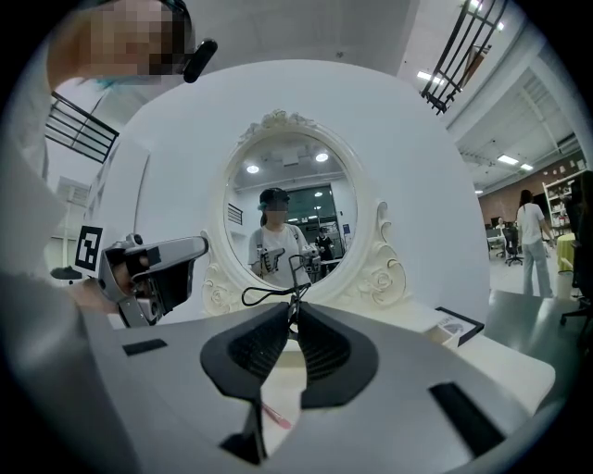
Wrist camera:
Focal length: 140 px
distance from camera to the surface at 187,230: 49 centimeters
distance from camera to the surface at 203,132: 55 centimeters
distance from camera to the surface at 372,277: 36 centimeters
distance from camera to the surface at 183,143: 57 centimeters
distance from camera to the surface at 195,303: 44 centimeters
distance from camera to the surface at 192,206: 50 centimeters
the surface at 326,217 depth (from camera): 45 centimeters
